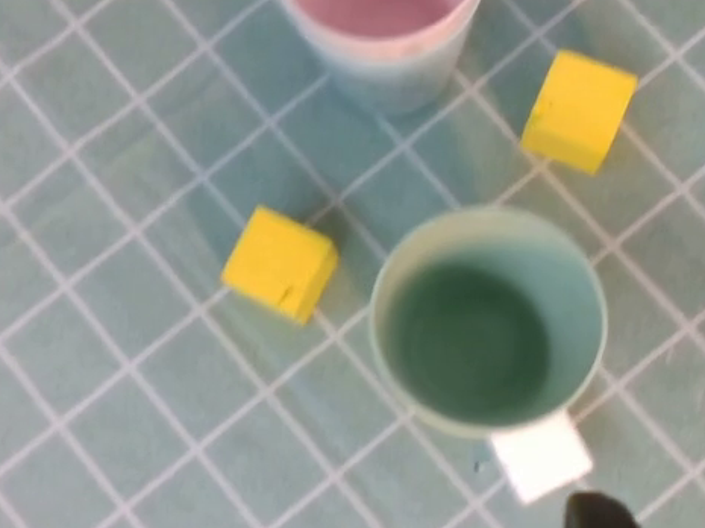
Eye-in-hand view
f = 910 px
**Question:** What is the distance between the camera and the pale green cup at pixel (484,323)?
**Answer:** ~40.0cm

**Question:** Depth-wise, how much farther is the surface at (232,474) than the surface at (584,267)?
**Answer:** ~9.7cm

**Question:** How far away from the viewer does the surface at (552,299) sit?
**Answer:** ~35.1cm

**Question:** Quick one: depth of the surface at (55,525)?
**Answer:** ~40.6cm

